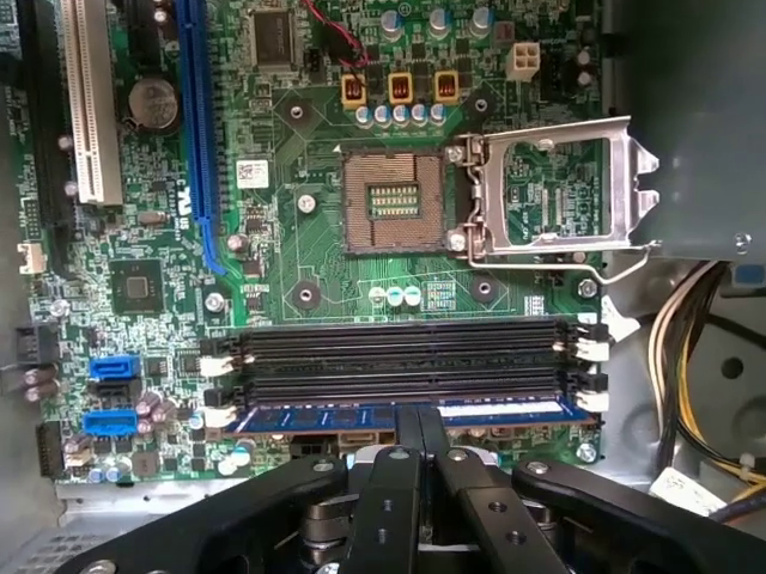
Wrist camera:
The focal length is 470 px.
- How far is the green board @ (298, 257) away from the open processor socket @ (394, 202)? A rough figure will do. Write numbers in words.
- two inches
- Can the hand, opened 3.2 inches, get around the open processor socket @ (394, 202)?
- yes
- Compute the depth of the open processor socket @ (394, 202) in camera coordinates. A rough figure will do. Write numbers in words.
- eight inches
- Work out how far the green board @ (298, 257) is from the camera's viewpoint. A rough figure will do. Write numbers in words.
- eight inches
- Can you tell how far the ram @ (374, 419) is from the camera? A rough figure will do. Write numbers in words.
- seven inches
